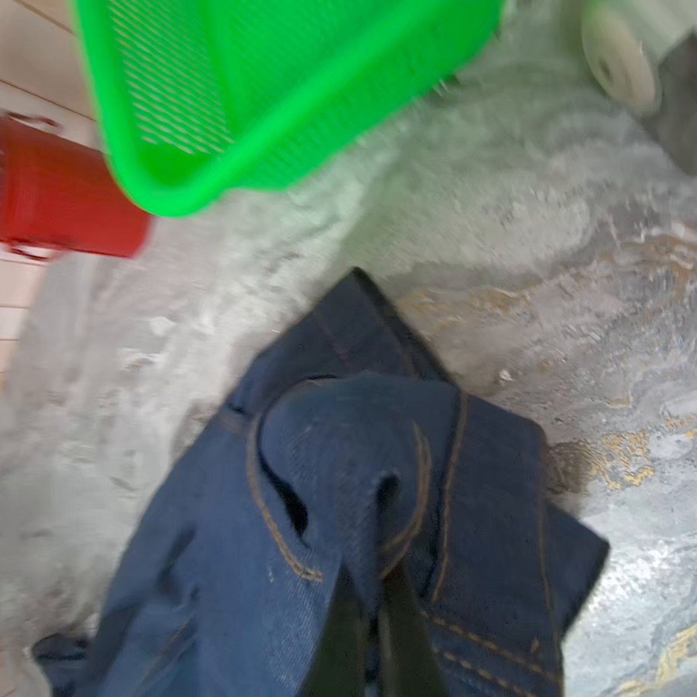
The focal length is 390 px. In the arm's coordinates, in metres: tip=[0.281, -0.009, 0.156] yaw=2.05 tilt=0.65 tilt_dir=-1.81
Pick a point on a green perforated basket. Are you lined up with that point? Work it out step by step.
Green perforated basket: pixel (239, 88)
Going straight down, the gripper lands at: (502, 423)
Offset right in the image ≈ -0.201 m
Offset up in the image ≈ 0.224 m
Image right, in the arm's axes = (cos(yaw), sin(yaw)) = (cos(2.05), sin(2.05)) = (-0.461, 0.887)
Image up, in the arm's axes = (-sin(yaw), cos(yaw)) = (-0.887, -0.461)
Move = offset right · image right + offset up · image up = -0.201 · (-0.461, 0.887) + 0.224 · (-0.887, -0.461) = (-0.106, -0.282) m
Goal = tip + move = (0.281, -0.009) + (-0.106, -0.282) = (0.175, -0.291) m
Distance to move = √((-0.106)² + (-0.282)²) = 0.301 m
Lined up (within 0.02 m)? 0.301 ≥ 0.02, so no
